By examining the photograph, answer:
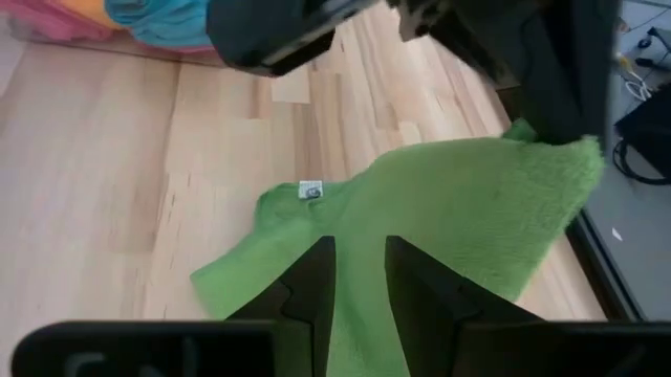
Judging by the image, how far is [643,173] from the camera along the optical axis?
176.9 cm

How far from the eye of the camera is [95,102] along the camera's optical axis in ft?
1.025

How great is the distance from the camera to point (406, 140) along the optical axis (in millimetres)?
371

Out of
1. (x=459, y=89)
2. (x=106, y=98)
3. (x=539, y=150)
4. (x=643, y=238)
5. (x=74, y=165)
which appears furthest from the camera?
(x=643, y=238)

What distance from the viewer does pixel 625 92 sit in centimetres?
221.6

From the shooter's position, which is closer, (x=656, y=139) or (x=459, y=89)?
(x=459, y=89)

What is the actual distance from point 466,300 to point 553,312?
0.997 feet

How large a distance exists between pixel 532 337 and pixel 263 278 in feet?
0.786

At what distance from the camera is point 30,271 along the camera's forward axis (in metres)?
0.233

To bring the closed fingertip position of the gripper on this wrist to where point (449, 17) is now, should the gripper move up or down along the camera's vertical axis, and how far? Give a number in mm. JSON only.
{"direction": "up", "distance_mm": 81}

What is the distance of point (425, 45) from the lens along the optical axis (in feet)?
1.550

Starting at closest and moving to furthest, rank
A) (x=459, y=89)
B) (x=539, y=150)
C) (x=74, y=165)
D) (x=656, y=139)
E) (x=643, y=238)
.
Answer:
(x=539, y=150) < (x=74, y=165) < (x=459, y=89) < (x=643, y=238) < (x=656, y=139)

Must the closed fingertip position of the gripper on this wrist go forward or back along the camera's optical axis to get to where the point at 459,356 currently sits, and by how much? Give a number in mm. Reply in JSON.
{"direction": "back", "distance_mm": 50}

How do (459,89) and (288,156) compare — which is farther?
(459,89)

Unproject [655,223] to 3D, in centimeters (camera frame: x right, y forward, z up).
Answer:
(154.0, 161.0, -15.7)

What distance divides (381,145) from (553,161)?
0.245 metres

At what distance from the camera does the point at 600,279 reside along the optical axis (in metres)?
0.320

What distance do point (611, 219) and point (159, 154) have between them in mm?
1938

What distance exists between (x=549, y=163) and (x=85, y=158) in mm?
328

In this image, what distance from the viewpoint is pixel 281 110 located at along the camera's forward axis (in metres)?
0.356

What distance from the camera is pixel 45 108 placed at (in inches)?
11.75

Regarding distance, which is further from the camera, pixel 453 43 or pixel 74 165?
pixel 74 165

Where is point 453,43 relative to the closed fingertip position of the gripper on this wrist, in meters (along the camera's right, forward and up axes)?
(0.034, 0.015, 0.073)

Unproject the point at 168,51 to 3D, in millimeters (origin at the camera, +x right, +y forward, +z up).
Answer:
(-177, 364, 150)

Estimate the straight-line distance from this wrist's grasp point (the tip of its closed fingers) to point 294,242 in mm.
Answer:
178

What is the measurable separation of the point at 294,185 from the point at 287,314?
250 millimetres

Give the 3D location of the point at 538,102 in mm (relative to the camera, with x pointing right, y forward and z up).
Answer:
(70, 116, 30)
